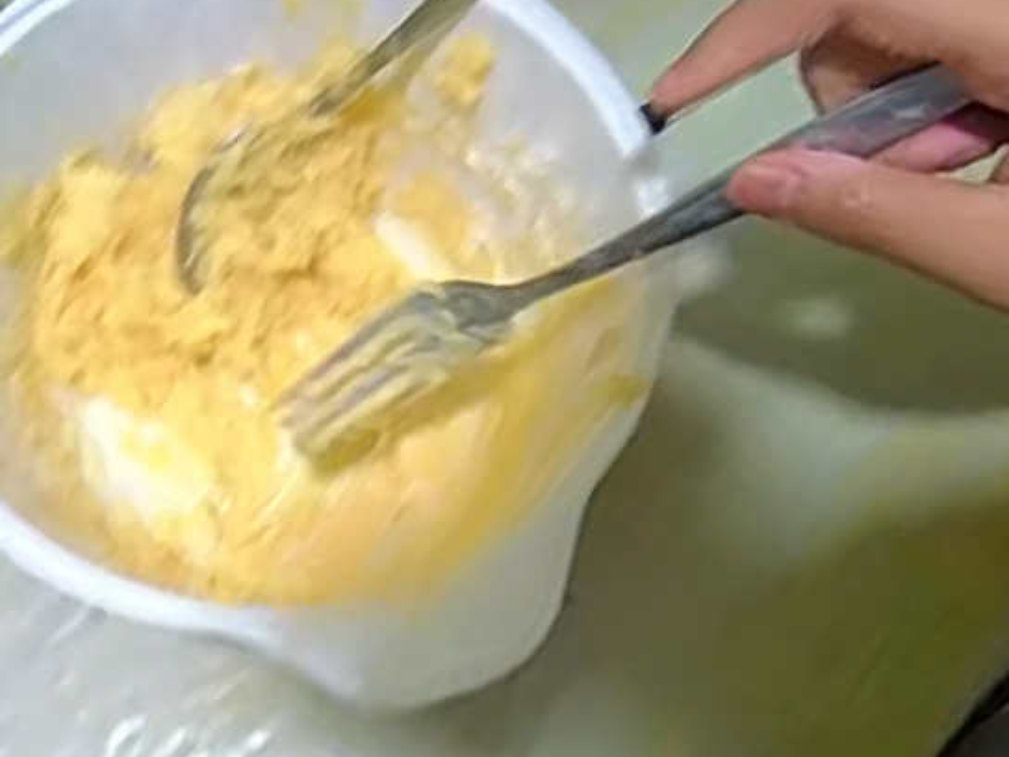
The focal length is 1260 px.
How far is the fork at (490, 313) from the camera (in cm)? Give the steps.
Endpoints: (285, 433), (932, 69)
Real size: about 16.8 cm
Size in the image = sqrt((932 - 285)^2 + (433 - 69)^2) = 742 px
Distance = focal length * real size / size in the image = 1260 * 16.8 / 742 = 28.5 cm
